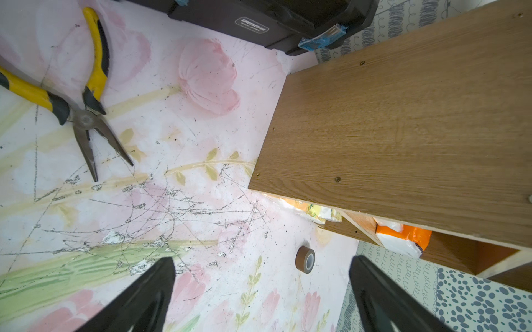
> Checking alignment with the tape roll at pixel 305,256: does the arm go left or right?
Right.
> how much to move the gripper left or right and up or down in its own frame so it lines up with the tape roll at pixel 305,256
4.3 inches to the right, then 12.7 inches down.
